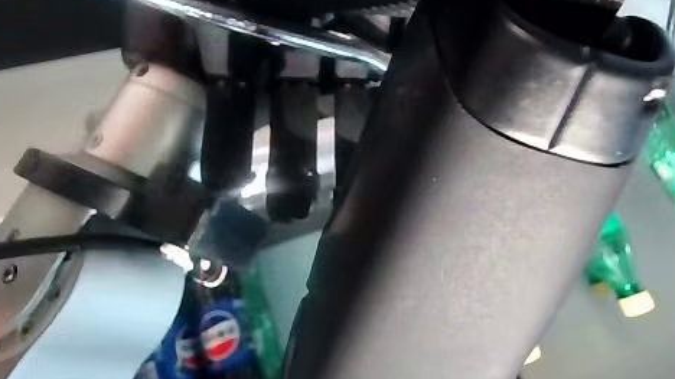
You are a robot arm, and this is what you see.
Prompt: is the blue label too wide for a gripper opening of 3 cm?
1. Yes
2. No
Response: 1

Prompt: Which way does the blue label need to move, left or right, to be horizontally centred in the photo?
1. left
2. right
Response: 2

